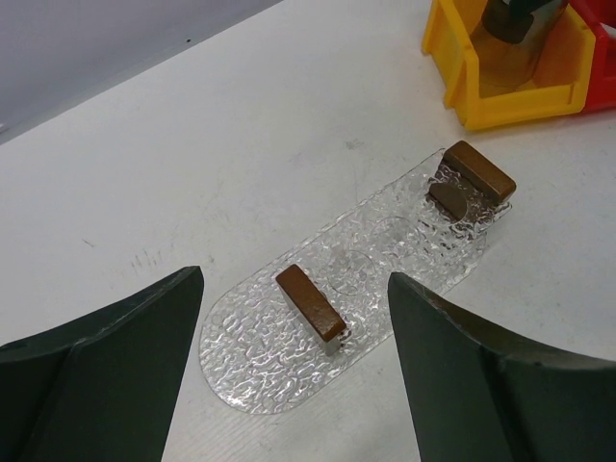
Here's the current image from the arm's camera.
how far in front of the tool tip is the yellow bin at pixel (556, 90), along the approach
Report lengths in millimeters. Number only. 267
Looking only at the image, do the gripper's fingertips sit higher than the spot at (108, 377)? yes
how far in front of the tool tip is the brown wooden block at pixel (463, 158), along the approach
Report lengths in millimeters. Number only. 157
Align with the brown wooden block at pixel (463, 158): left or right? right
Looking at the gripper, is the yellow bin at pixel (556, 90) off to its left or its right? right
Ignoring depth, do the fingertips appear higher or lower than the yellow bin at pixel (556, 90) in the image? lower
